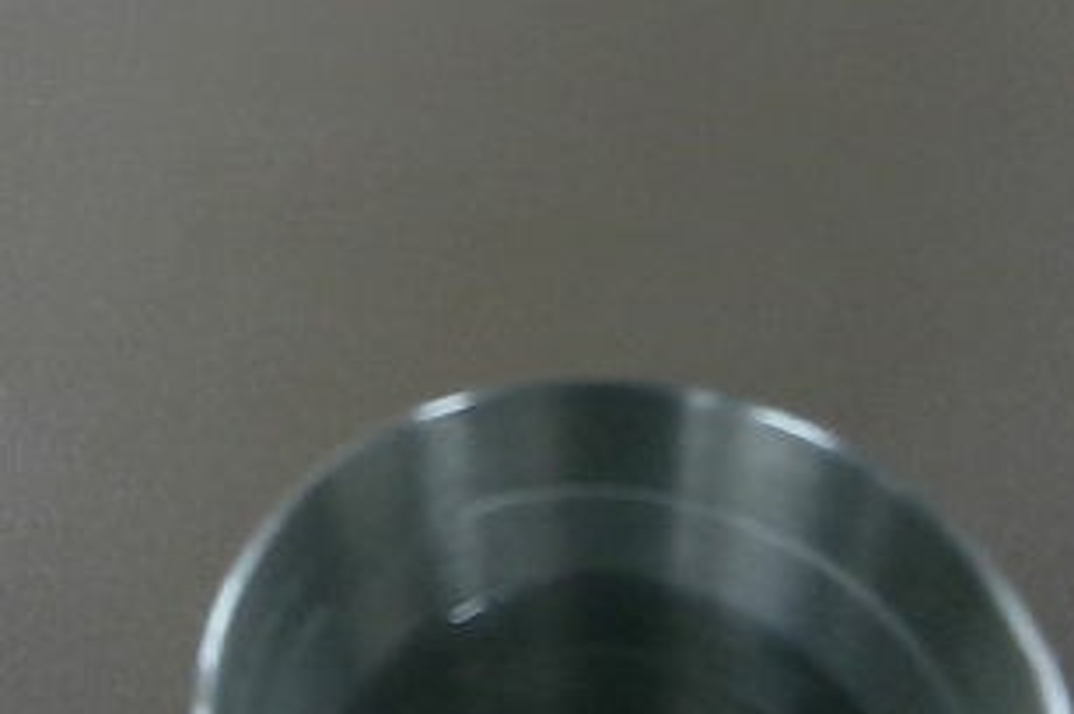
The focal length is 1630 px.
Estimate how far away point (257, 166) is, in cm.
31.6
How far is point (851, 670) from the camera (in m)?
0.10
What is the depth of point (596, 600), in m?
0.11
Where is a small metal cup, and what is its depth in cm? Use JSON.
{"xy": [582, 666], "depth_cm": 11.0}
